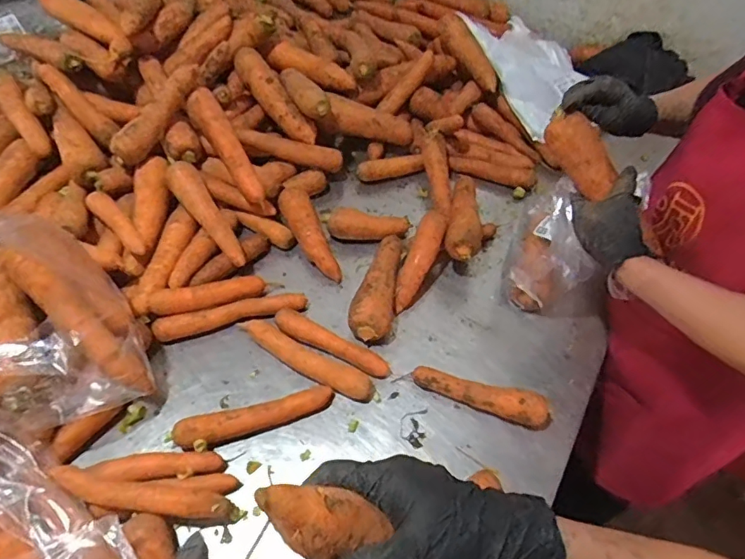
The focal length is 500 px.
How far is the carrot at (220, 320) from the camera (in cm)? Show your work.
Endpoints: (152, 333), (308, 299)
Physical size ≈ 23.0 cm
Size in pixels = √((308 − 152)² + (333 − 299)²) = 160 px
Distance from the camera = focal length × physical size ÷ size in pixels = 500 × 23.0 ÷ 160 = 71.9 cm
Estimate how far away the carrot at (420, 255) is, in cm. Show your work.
Endpoints: (440, 211), (397, 313)
Physical size ≈ 16.8 cm
Size in pixels = √((440 − 397)² + (313 − 211)²) = 111 px
Distance from the camera = focal length × physical size ÷ size in pixels = 500 × 16.8 ÷ 111 = 75.7 cm
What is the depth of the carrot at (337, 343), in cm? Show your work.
Endpoints: (275, 315), (390, 374)
Physical size ≈ 18.4 cm
Size in pixels = √((390 − 275)² + (374 − 315)²) = 129 px
Distance from the camera = focal length × physical size ÷ size in pixels = 500 × 18.4 ÷ 129 = 71.3 cm
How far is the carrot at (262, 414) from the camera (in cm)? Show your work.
Endpoints: (172, 439), (332, 400)
Physical size ≈ 20.8 cm
Size in pixels = √((332 − 172)² + (439 − 400)²) = 165 px
Distance from the camera = focal length × physical size ÷ size in pixels = 500 × 20.8 ÷ 165 = 63.0 cm
